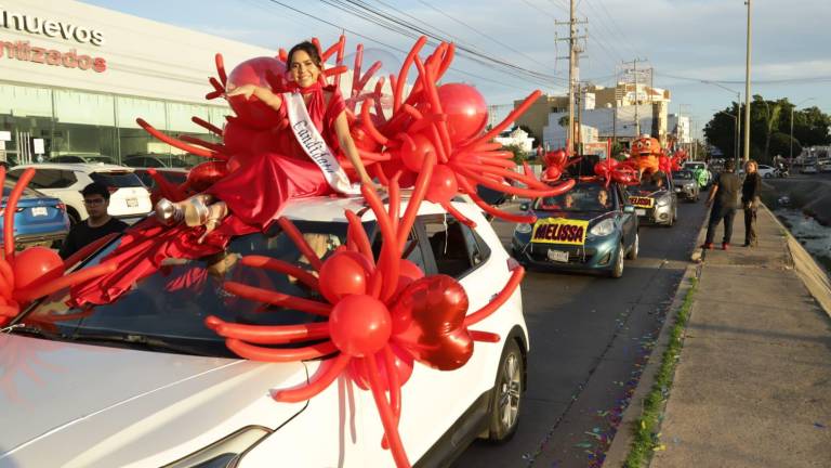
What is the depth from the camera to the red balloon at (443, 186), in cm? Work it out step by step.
Opposite edges: (440, 164), (440, 203)
True size parallel to the image plane ≈ 21.3 cm
Apparent size = 203 - 164 = 39 px
Focal length ≈ 680 px
Depth = focal length × true size / apparent size = 680 × 21.3 / 39 = 371.4 cm
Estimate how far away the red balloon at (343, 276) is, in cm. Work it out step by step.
Opposite edges: (335, 250), (335, 302)
True size parallel to the image plane ≈ 18.8 cm
Apparent size = 302 - 250 = 52 px
Depth = focal length × true size / apparent size = 680 × 18.8 / 52 = 245.8 cm
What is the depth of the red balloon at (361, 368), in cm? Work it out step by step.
Opposite edges: (355, 382), (413, 359)
True size parallel to the image plane ≈ 23.1 cm
Apparent size = √((413 - 355)² + (382 - 359)²) = 62 px
Depth = focal length × true size / apparent size = 680 × 23.1 / 62 = 253.4 cm
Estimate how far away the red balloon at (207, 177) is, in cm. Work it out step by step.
Opposite edges: (191, 189), (227, 161)
True size parallel to the image plane ≈ 26.8 cm
Apparent size = √((227 - 191)² + (189 - 161)²) = 46 px
Depth = focal length × true size / apparent size = 680 × 26.8 / 46 = 396.2 cm
